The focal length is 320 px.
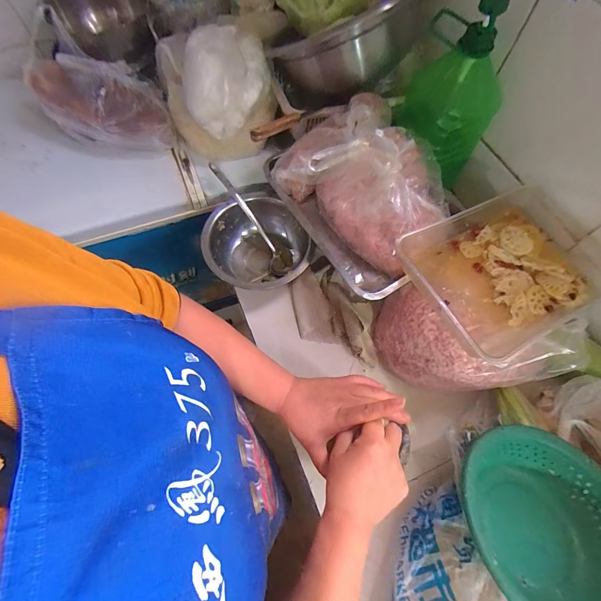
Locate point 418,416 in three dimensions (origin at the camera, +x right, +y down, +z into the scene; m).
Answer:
(0.217, 0.214, 0.595)

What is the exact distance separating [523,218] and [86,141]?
3.018 feet

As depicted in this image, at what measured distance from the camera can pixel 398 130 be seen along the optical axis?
1.935 ft

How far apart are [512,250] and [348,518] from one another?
50.6 cm

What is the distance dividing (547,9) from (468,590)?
85.0cm

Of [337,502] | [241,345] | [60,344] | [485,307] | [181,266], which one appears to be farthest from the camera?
[181,266]

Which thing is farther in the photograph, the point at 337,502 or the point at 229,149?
the point at 229,149

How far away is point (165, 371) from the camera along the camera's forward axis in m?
0.261

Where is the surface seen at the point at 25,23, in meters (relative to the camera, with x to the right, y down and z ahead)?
(-0.602, -0.605, 0.708)

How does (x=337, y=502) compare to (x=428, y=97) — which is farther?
(x=428, y=97)

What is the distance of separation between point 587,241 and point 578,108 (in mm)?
216

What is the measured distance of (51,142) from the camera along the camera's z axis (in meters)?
0.729

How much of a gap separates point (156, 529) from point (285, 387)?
262 mm

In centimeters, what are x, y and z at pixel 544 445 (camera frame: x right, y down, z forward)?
(35.2, 21.0, 46.8)

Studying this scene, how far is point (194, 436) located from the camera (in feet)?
0.803

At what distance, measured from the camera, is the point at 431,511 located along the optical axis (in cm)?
48.4

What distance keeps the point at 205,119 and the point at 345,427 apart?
2.029 feet

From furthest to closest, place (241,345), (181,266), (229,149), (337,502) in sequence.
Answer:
(181,266) → (229,149) → (241,345) → (337,502)

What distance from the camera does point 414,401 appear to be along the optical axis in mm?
603

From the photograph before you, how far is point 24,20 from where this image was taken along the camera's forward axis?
70.3 cm

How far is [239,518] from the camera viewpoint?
0.815 ft

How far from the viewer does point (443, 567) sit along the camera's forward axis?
17.27 inches

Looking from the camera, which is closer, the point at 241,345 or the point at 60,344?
the point at 60,344
